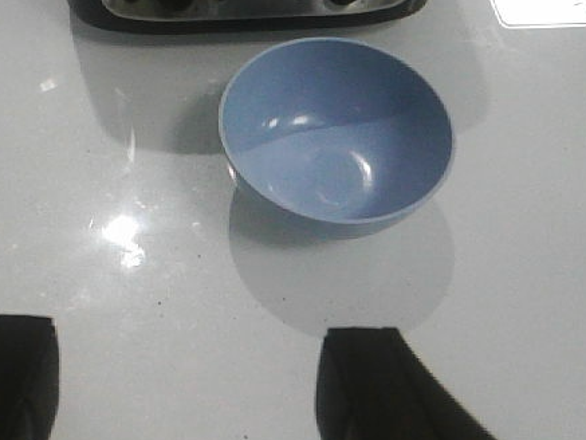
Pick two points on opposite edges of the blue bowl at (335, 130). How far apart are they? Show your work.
True size ~ 13.2 cm
Edges: (239, 72), (431, 193)
Size in the image = sqrt((431 - 239)**2 + (193 - 72)**2) = 227 px
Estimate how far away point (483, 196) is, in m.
0.422
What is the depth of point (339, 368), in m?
0.101
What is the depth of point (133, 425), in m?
0.341
